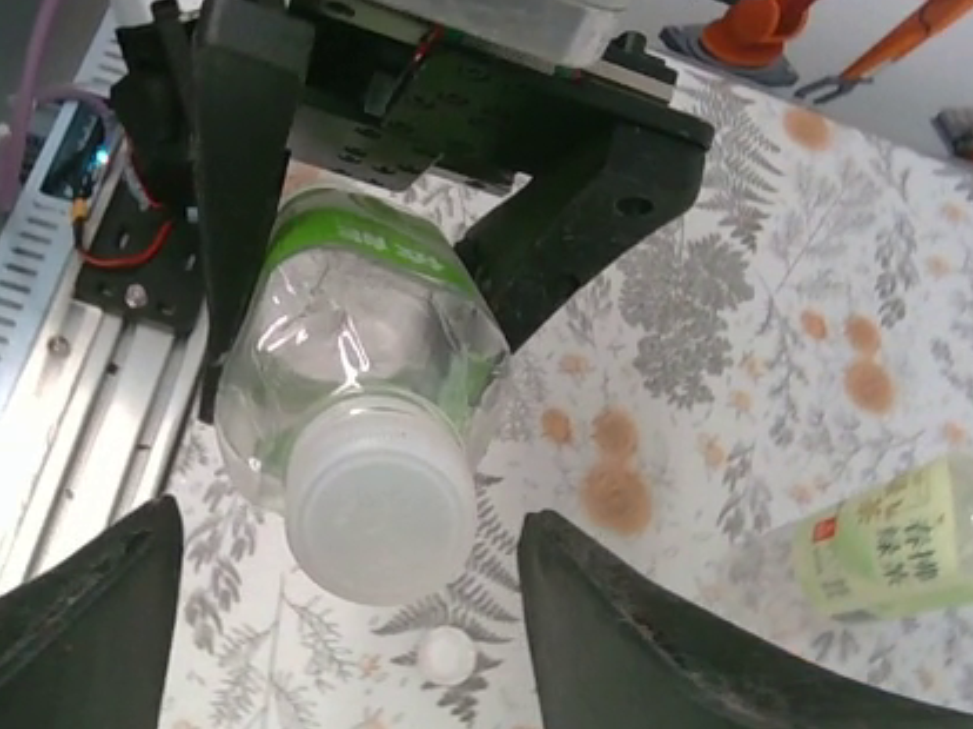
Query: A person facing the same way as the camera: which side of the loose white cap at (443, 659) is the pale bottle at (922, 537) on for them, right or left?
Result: right
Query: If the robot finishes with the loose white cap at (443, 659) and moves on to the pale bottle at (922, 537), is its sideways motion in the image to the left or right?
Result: right
